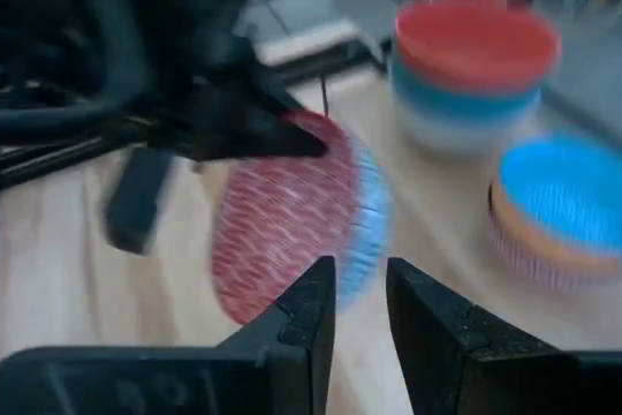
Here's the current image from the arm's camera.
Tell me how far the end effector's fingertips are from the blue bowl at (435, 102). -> around 292 mm
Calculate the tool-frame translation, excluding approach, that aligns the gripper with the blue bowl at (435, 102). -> right by 94 mm, up by 27 mm
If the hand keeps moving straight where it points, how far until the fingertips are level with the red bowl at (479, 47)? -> around 349 mm
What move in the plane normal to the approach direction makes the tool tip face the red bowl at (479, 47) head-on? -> right by 158 mm, up by 79 mm
